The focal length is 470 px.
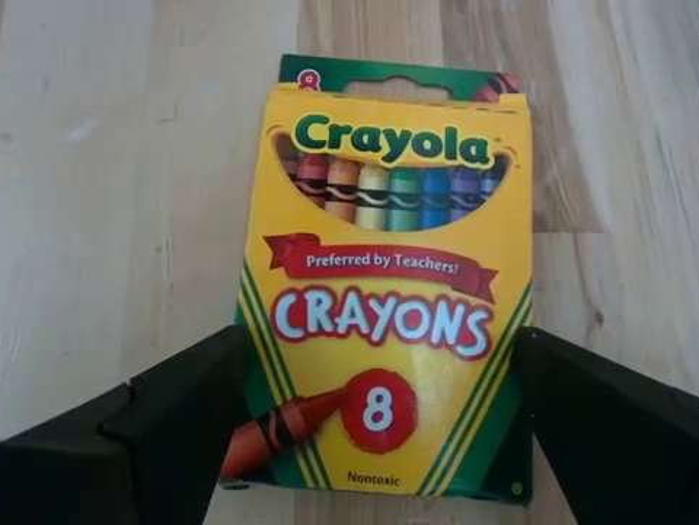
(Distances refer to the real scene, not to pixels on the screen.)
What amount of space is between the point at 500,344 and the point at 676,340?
2.10 inches

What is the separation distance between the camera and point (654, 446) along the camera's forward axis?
0.066 m

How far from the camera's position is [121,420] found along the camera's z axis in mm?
62

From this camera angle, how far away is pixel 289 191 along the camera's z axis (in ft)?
0.383

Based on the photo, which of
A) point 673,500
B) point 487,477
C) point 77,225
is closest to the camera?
point 673,500

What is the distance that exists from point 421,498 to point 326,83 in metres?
0.112

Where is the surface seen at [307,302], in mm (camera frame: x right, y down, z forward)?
(-10, 9, 110)

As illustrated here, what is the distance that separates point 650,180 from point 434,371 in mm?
86

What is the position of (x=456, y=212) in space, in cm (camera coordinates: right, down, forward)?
(2.6, -1.2, 11.7)

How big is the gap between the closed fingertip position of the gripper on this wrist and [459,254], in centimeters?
2.8

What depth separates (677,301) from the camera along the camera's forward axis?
0.127 m

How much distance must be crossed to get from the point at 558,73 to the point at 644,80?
0.026 meters

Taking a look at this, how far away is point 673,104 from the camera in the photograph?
14.0cm

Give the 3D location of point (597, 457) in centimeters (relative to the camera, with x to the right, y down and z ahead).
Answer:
(4.1, 3.2, 7.8)

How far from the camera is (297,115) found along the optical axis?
0.401 ft

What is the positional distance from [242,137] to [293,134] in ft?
0.062

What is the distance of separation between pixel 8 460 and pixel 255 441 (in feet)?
0.222

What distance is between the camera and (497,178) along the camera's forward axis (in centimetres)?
12.0

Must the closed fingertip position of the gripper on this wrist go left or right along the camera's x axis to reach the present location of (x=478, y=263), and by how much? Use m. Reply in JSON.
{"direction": "right", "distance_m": 0.023}

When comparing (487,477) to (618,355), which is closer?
(487,477)

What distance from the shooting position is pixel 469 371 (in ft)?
0.352

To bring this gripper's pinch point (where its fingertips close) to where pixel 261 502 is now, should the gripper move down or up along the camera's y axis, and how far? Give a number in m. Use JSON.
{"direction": "down", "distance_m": 0.038}

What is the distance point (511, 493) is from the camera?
102 millimetres

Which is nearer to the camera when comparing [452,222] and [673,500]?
[673,500]

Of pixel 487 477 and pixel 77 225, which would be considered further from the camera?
pixel 77 225

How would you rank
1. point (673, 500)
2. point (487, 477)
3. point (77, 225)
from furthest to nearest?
point (77, 225) → point (487, 477) → point (673, 500)

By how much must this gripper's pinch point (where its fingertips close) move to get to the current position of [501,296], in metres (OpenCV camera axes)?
(0.028, -0.011, 0.003)
